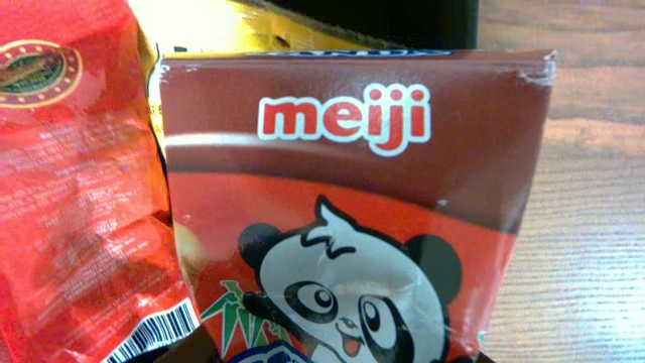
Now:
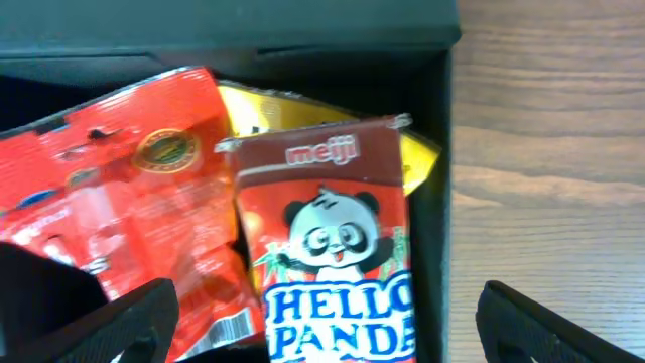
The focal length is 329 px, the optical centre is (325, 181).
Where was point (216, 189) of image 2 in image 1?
[119, 135]
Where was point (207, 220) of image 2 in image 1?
[108, 182]
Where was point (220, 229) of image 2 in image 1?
[137, 195]
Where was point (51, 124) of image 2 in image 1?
out of view
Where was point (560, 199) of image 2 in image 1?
[588, 146]
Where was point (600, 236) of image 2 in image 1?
[630, 191]
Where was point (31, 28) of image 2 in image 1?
out of view
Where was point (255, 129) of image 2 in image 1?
[174, 43]
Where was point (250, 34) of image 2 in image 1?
out of view
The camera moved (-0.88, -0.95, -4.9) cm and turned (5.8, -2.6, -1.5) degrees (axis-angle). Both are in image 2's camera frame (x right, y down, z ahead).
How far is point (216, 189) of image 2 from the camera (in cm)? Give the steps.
In image 1: (119, 135)
Lens distortion: small
Corrected for the turn = (119, 135) rotated by (-5.8, 2.6, 1.5) degrees = (142, 164)
Parallax in x = 142 - 216 = -74 px
Pixels from centre = 142 - 325 = -183 px
Depth = (focal length × move right - pixels from centre × move ahead) / parallax = (329 × (-0.88) - (-183) × (-4.9)) / (-74) = (-289.52 - 896.7) / (-74) = -1186.22 / (-74) = 16.0 cm
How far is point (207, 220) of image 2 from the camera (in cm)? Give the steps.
In image 1: (108, 182)
Lens distortion: small
Corrected for the turn = (108, 182) rotated by (-5.8, 2.6, 1.5) degrees = (128, 210)
Parallax in x = 128 - 207 = -79 px
Pixels from centre = 128 - 325 = -197 px
Depth = (focal length × move right - pixels from centre × move ahead) / parallax = (329 × (-0.88) - (-197) × (-4.9)) / (-79) = (-289.52 - 965.3) / (-79) = -1254.82 / (-79) = 15.9 cm
